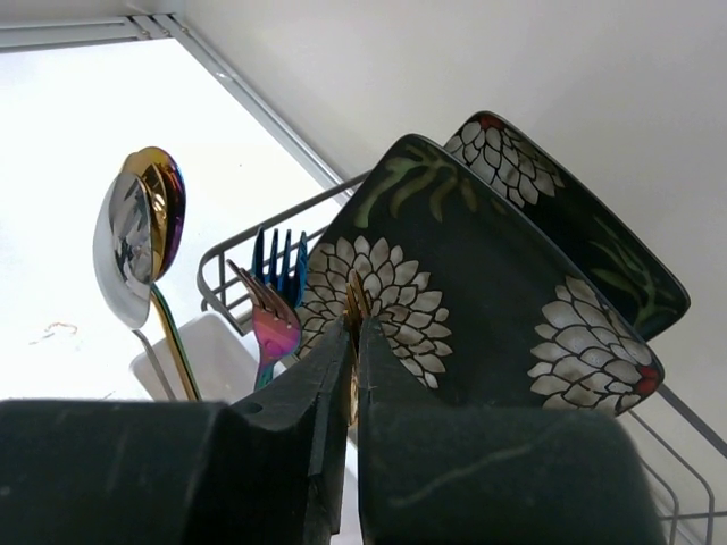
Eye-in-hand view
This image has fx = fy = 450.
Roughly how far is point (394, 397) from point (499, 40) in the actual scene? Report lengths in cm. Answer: around 39.6 centimetres
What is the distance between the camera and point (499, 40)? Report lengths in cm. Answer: around 38.9 centimetres
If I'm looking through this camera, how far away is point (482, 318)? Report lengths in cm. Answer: around 27.6 centimetres
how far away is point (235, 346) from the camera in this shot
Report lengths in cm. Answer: around 23.6 centimetres
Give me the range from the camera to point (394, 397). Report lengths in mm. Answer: around 81 millimetres
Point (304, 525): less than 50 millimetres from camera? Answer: no
